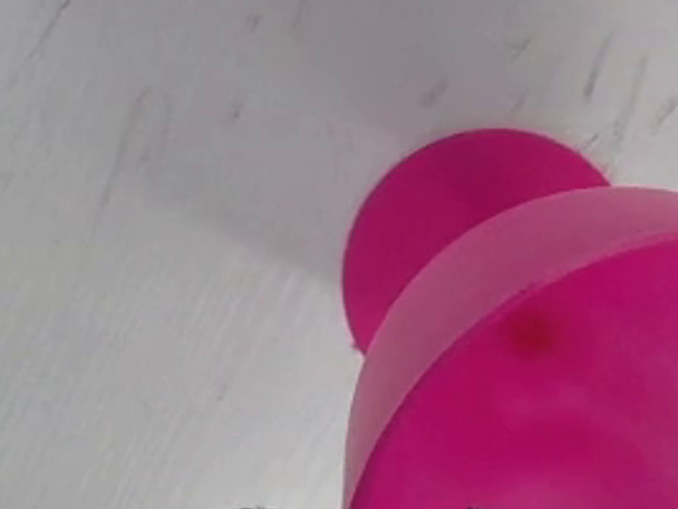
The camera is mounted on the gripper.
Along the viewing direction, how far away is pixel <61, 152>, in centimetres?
28.7 centimetres
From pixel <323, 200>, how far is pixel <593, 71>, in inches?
3.0 inches
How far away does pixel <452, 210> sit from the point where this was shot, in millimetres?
285 millimetres
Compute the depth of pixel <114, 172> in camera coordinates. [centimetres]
28.8 centimetres
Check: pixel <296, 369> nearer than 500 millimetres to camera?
yep
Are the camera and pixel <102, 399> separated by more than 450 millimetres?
nope
